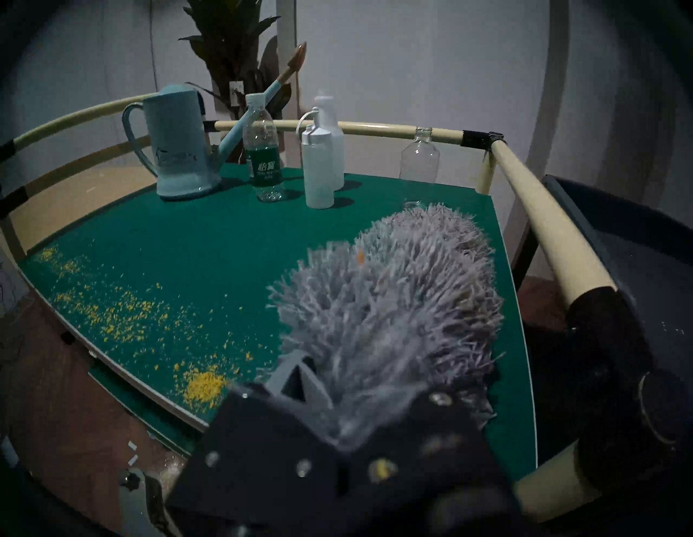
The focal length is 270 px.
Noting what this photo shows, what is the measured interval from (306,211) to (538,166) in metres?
1.457

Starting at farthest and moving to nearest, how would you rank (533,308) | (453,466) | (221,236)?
(533,308) > (221,236) > (453,466)

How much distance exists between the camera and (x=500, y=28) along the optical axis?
0.871 meters

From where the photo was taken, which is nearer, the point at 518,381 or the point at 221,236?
the point at 518,381

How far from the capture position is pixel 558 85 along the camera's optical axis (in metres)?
1.030

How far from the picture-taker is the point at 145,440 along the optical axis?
78.5cm

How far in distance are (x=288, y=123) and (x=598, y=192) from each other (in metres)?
0.621

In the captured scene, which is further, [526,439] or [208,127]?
[208,127]

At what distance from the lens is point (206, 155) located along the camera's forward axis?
0.517 metres

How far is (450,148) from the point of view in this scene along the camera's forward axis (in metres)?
1.252

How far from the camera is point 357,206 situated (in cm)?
47.4

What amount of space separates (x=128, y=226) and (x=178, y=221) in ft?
0.313

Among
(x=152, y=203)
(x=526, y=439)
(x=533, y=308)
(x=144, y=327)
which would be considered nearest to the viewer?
(x=526, y=439)

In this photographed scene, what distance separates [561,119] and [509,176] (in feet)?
4.607

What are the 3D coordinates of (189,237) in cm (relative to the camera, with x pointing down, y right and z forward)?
(-4.6, -23.1, 38.2)

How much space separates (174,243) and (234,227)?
9.0cm

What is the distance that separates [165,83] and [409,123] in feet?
6.264

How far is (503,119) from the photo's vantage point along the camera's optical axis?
107.9 centimetres

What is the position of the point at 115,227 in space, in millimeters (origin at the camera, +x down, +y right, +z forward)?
(-74, -409, 419)

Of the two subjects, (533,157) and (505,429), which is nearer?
(505,429)

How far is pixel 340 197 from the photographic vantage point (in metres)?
0.510

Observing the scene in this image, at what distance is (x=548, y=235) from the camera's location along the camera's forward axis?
0.510ft

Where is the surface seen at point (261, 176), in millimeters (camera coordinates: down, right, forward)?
(-166, -145, 462)
